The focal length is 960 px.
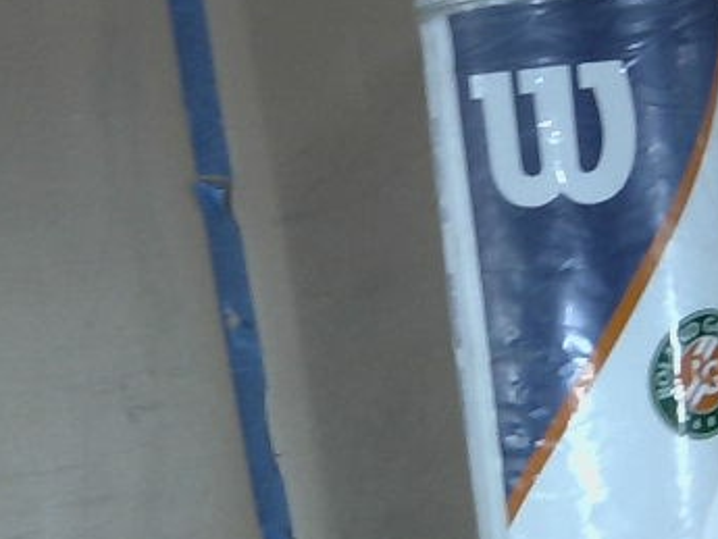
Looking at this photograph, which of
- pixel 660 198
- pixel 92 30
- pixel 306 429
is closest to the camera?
pixel 660 198

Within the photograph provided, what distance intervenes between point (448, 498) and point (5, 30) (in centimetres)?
18.8

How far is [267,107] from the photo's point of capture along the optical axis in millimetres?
279

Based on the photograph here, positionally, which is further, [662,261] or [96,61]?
[96,61]

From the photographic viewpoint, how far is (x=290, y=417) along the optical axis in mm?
297

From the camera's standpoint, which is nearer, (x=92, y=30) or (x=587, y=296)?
(x=587, y=296)

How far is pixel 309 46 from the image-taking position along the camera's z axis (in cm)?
27.5

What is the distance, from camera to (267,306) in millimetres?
290

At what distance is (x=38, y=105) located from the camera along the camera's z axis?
28.1 centimetres

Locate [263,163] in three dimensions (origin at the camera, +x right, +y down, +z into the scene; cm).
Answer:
(-2.7, -3.1, 28.2)

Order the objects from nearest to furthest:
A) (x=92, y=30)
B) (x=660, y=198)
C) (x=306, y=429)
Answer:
(x=660, y=198)
(x=92, y=30)
(x=306, y=429)

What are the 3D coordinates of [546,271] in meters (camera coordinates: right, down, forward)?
(0.042, 0.000, 0.214)

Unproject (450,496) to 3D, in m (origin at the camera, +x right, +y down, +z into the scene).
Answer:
(0.029, 0.071, 0.299)

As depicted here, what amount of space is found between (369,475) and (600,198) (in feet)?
0.430

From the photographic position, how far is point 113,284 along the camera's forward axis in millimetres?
291

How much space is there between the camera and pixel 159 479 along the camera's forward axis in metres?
0.302

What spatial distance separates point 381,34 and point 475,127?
70 mm

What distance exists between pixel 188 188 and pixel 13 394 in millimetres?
82

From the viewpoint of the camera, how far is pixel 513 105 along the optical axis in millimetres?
209

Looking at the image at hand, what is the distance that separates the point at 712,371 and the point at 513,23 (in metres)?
0.092

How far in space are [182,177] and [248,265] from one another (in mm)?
31

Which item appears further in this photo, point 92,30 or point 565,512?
point 92,30

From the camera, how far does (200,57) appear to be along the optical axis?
0.277m
